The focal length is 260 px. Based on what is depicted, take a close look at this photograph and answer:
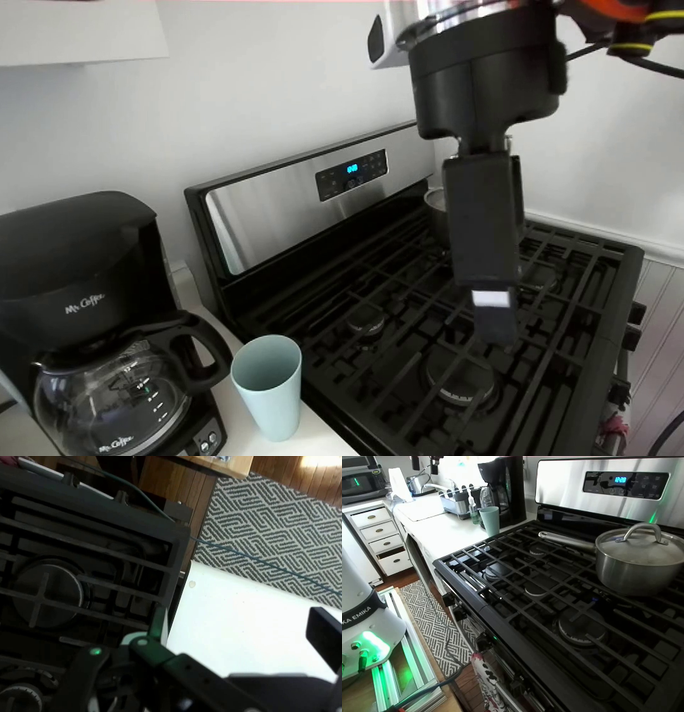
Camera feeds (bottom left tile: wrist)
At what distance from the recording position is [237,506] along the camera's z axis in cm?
116.2

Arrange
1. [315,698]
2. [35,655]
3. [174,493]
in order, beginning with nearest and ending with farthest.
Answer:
[315,698] < [35,655] < [174,493]

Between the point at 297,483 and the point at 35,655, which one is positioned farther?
the point at 297,483

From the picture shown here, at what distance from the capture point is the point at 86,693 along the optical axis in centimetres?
8.7

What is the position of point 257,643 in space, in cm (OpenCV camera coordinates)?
(15.4, 10.7, 45.6)

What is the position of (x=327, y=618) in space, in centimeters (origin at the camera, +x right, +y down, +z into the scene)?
(8.3, 1.9, 13.4)

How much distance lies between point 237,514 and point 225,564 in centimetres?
23.2

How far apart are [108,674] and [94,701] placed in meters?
0.022

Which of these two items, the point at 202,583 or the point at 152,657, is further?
the point at 202,583

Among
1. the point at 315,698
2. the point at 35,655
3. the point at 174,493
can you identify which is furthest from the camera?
the point at 174,493

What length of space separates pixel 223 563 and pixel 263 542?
0.213m

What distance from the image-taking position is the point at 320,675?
18.49 inches

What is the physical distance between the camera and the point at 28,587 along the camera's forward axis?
1.277ft

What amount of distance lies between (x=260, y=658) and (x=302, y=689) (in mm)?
402

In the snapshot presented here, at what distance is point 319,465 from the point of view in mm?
1192

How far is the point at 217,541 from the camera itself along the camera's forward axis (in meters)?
1.166

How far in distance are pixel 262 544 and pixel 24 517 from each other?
1.019 m

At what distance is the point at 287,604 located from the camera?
454 mm

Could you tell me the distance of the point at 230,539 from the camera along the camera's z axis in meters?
1.169

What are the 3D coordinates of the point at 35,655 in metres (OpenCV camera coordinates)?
(-0.206, 0.110, 0.414)

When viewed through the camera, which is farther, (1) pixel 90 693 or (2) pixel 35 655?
(2) pixel 35 655

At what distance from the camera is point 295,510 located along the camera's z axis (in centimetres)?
118.6

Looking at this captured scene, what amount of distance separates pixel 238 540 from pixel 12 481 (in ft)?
3.166
